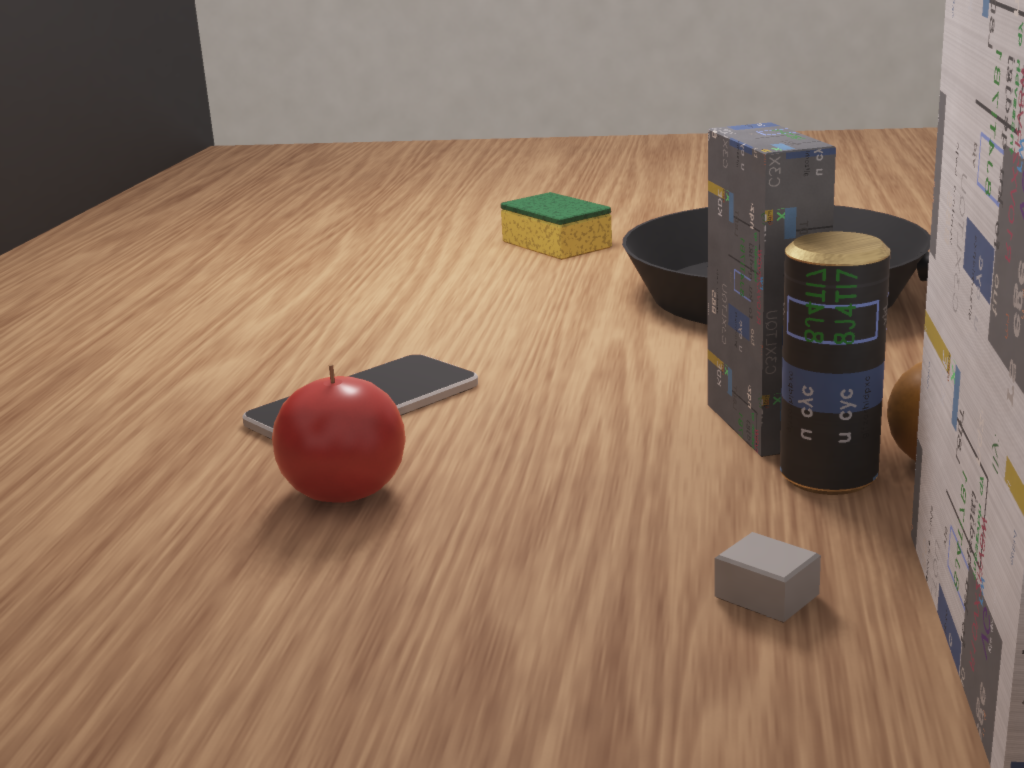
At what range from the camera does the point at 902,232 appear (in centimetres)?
104.1

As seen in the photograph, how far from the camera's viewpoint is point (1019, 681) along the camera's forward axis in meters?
0.442

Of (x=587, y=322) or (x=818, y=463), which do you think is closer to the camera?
(x=818, y=463)

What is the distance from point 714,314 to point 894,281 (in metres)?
0.224

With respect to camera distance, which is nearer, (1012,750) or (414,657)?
(1012,750)

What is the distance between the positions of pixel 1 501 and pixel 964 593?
0.527m

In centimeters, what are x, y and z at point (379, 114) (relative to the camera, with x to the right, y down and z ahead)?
(-34.3, -69.8, 332.3)

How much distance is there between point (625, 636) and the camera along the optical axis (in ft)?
1.879

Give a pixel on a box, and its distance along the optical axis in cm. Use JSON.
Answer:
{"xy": [747, 264], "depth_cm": 72.2}

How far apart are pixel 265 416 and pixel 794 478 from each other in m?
0.336

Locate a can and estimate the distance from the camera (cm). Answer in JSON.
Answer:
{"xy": [833, 360], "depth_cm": 66.0}

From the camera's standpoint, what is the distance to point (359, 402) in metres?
0.688

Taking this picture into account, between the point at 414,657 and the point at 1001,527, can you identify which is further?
the point at 414,657

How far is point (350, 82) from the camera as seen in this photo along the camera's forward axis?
3303mm

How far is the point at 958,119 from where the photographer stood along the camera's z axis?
526mm

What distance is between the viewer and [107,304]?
110.2cm

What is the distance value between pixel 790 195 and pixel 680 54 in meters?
2.585

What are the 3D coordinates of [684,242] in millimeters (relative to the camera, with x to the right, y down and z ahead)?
(149, -122, 1105)

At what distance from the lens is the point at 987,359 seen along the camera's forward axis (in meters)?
0.477
